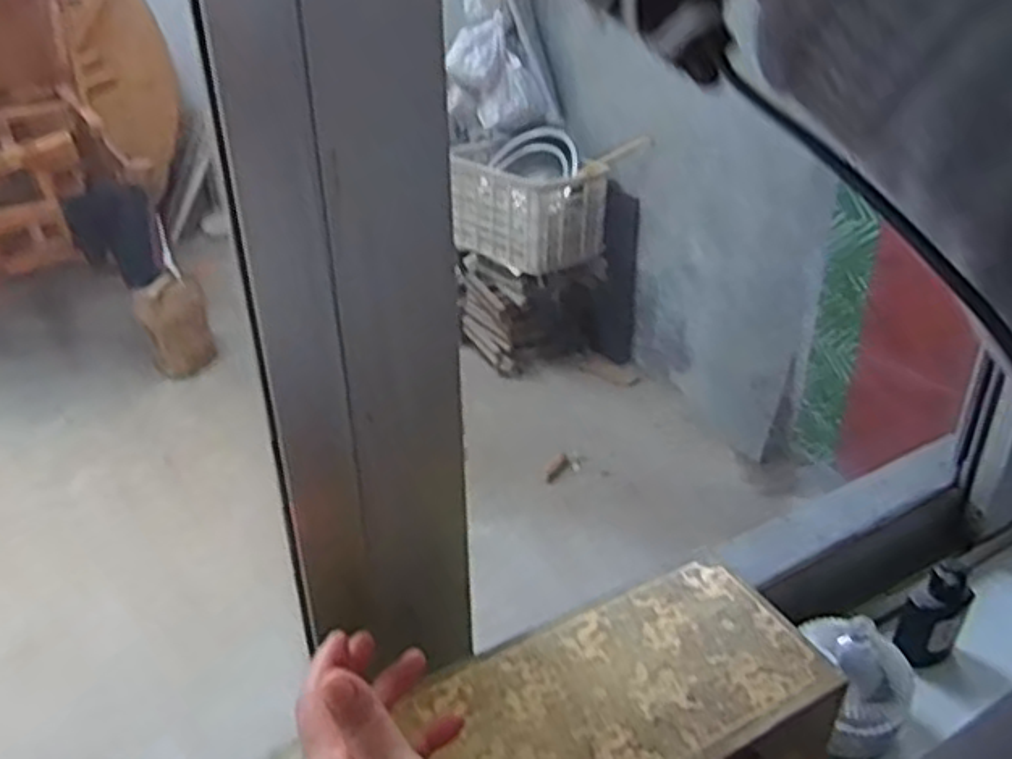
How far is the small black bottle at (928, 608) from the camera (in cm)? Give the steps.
Endpoints: (956, 560), (911, 665)
Physical size ≈ 10.1 cm
Size in pixels = sqrt((956 - 911)^2 + (665 - 560)^2) = 114 px
Focal length ≈ 910 px
Distance = focal length * physical size / size in pixels = 910 * 10.1 / 114 = 80.6 cm
